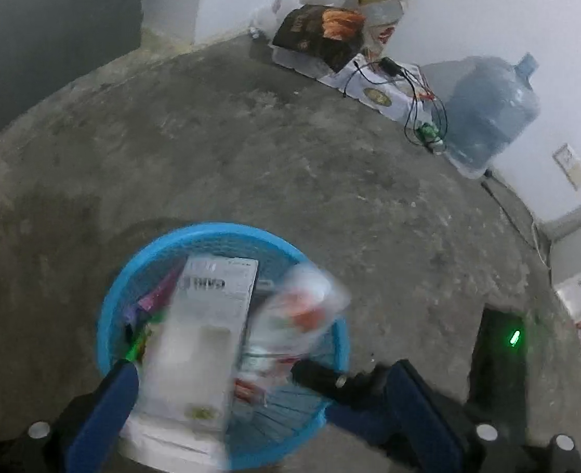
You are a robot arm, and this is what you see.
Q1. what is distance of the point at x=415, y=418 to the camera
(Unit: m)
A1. 0.080 meters.

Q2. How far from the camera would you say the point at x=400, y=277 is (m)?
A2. 0.655 meters.

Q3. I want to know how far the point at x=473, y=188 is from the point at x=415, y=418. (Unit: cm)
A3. 106.4 centimeters.

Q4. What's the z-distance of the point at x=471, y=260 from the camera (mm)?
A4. 770 millimeters.

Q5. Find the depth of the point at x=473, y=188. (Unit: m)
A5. 0.944 meters.

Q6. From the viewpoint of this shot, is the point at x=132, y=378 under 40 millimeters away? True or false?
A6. False.

